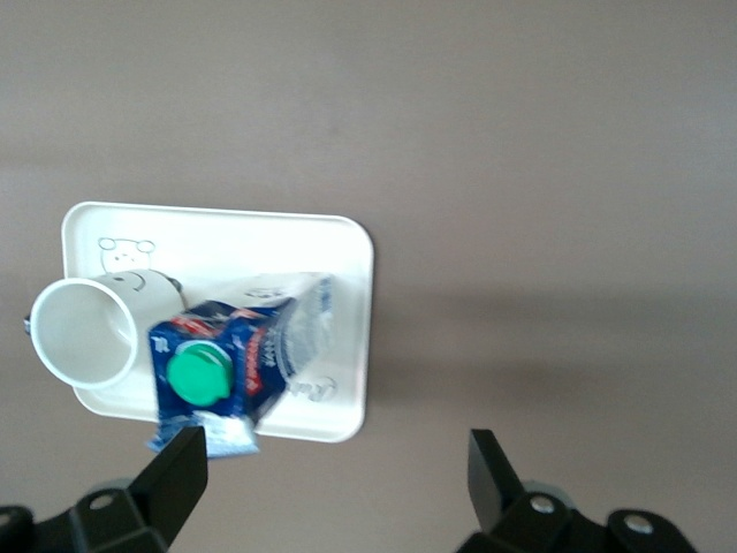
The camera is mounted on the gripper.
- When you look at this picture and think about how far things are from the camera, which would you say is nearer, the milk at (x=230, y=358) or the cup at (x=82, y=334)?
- the milk
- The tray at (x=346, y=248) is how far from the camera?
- about 16.1 inches
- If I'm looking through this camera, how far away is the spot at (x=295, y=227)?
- about 16.3 inches
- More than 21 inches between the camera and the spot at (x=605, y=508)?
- no
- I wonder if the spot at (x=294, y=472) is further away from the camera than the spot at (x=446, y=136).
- yes
